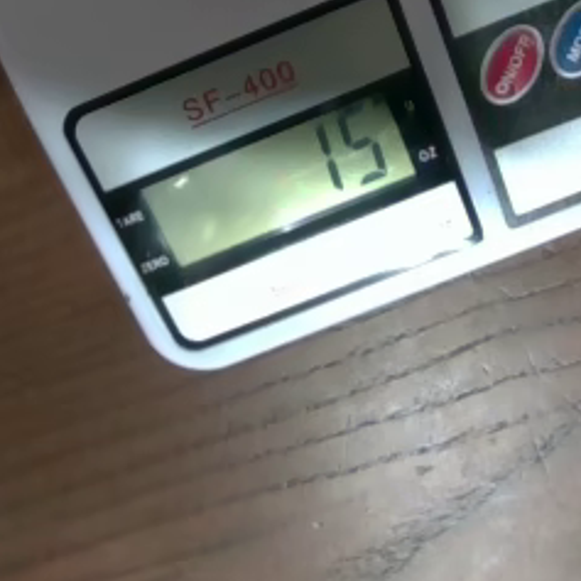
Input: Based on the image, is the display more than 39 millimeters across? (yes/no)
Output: No.
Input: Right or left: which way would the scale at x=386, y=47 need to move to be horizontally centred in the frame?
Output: Left.
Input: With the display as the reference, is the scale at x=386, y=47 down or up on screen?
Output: Up.
